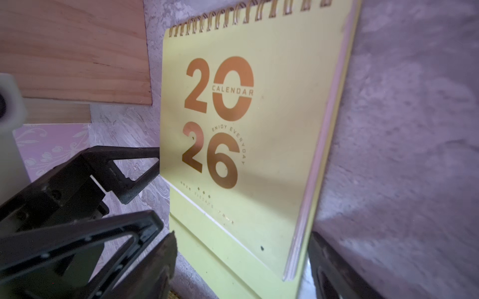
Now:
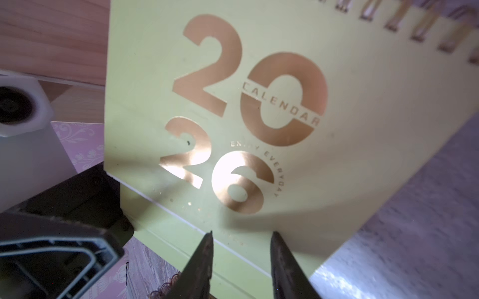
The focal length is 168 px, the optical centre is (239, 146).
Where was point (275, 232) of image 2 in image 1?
moved
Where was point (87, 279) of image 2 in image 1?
moved
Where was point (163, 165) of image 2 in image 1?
moved
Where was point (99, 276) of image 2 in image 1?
moved
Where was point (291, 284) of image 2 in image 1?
on the gripper
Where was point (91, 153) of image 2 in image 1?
[45, 156]
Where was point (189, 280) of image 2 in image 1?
on the gripper
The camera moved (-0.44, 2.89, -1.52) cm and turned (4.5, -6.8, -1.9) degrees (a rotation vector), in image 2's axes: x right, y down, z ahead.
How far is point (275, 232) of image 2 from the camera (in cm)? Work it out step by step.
Match in image 1: it moved, so can't triangulate
Depth by eye: about 9.3 cm
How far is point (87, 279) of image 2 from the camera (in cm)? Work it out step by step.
Match in image 1: it moved, so can't triangulate
Depth by eye: about 10.9 cm
